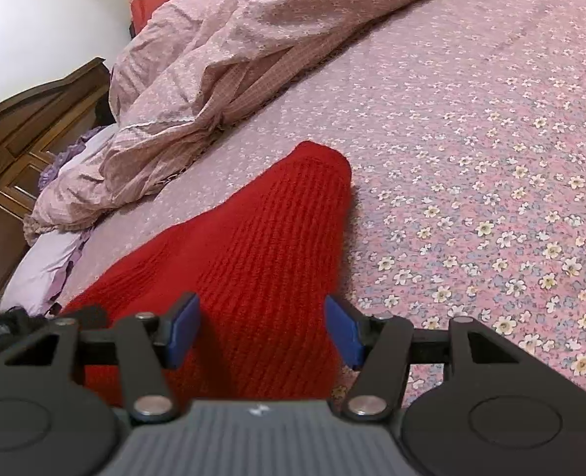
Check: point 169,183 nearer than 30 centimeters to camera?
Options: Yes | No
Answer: No
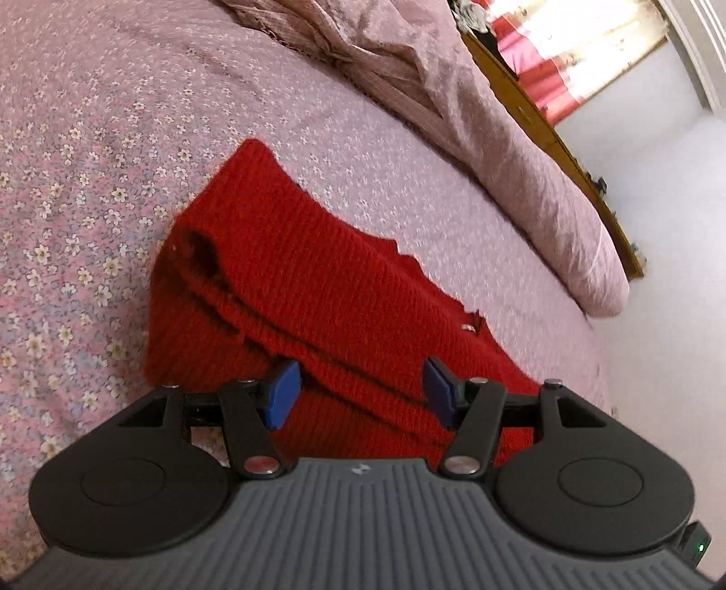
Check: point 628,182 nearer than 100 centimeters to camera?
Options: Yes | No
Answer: No
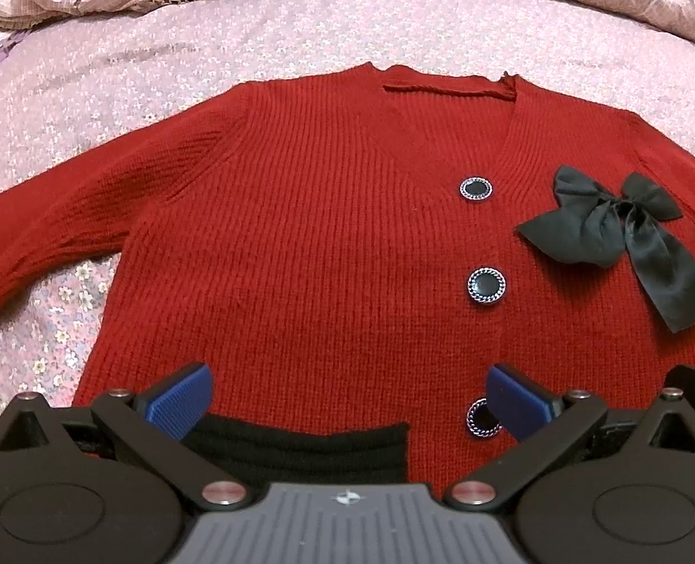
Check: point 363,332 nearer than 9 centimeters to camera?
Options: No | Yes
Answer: No
